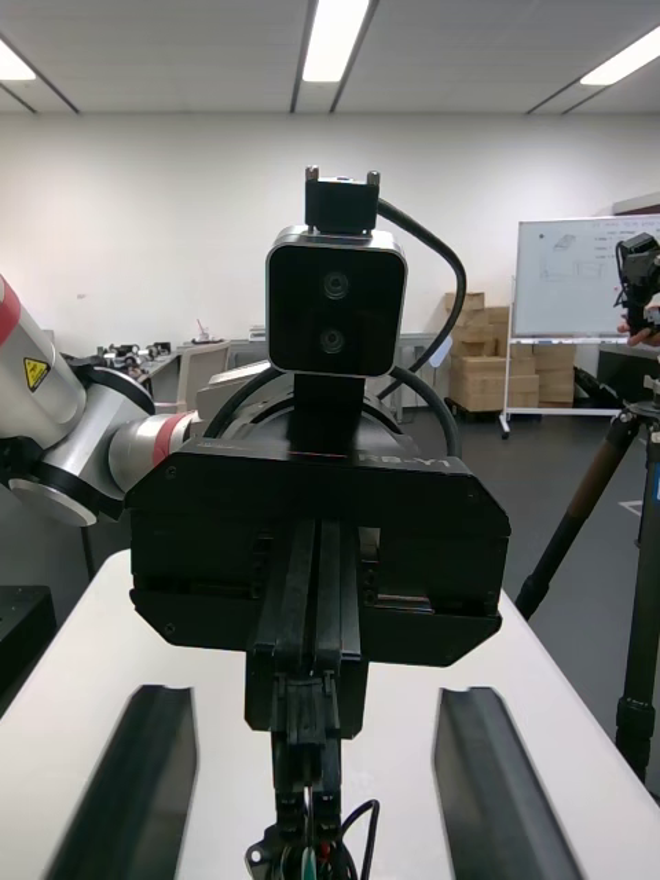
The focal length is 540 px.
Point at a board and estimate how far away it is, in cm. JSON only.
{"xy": [557, 277], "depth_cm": 419.8}
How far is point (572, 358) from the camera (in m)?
4.650
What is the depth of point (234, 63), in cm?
375.3
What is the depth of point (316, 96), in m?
4.347
